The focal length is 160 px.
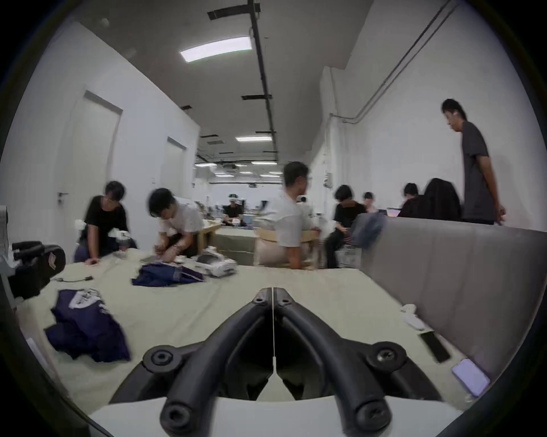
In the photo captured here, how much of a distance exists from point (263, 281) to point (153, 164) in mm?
2886

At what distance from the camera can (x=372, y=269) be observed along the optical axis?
31.75 inches

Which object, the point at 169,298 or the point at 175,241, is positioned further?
the point at 175,241

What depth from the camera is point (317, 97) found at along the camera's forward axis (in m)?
4.704

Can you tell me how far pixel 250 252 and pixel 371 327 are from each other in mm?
1826

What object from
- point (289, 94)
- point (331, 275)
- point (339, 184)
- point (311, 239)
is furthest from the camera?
point (289, 94)

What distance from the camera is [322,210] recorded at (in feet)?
16.072

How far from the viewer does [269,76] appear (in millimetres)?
3901

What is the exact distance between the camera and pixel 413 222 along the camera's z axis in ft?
1.665

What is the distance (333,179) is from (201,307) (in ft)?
13.056

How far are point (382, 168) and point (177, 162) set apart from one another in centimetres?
426.4

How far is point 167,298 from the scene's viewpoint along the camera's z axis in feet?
1.783

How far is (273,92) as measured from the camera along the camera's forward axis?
4696mm

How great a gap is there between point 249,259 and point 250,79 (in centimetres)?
540.2

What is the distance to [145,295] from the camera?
516mm

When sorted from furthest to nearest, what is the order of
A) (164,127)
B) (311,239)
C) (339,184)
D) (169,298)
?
(339,184) → (164,127) → (311,239) → (169,298)

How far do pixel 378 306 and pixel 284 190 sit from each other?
101.4 centimetres

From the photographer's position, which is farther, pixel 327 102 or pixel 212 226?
pixel 327 102

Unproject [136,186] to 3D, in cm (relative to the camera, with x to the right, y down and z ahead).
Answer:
(-218.7, -51.9, 193.8)

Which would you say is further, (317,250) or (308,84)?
(308,84)

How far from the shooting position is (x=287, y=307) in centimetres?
8.1

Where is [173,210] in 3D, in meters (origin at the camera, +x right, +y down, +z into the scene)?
(-0.786, -0.069, 1.126)

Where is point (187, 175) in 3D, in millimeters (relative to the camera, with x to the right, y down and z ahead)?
(-2104, -1061, 3543)
